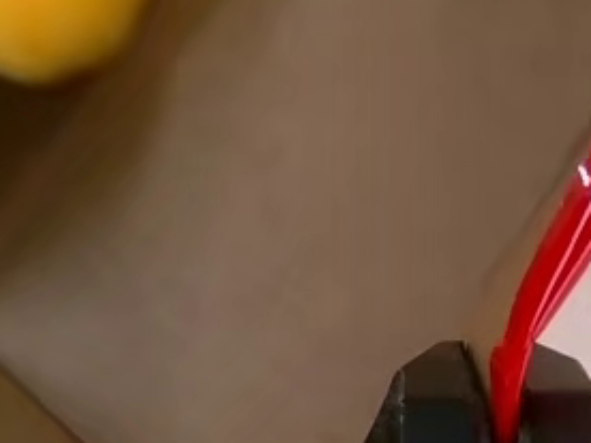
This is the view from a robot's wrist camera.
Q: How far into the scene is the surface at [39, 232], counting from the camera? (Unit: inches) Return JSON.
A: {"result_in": 7.0}
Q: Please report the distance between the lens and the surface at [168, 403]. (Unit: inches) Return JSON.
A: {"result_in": 6.1}
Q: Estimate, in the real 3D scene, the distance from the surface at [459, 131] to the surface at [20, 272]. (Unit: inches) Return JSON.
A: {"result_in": 3.6}
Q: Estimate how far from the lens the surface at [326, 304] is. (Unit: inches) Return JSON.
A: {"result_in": 5.8}
